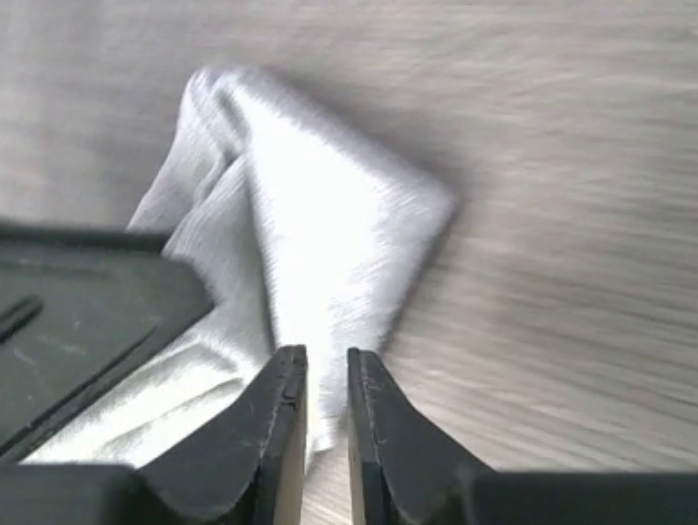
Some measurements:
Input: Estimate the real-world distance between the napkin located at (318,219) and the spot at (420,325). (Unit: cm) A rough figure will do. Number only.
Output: 4
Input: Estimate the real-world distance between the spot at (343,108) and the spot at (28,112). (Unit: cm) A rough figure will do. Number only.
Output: 15
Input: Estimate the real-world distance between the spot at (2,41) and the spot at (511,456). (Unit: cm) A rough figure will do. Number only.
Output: 25
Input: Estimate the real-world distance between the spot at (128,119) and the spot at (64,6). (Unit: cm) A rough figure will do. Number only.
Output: 5
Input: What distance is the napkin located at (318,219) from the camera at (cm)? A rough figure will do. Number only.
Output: 20
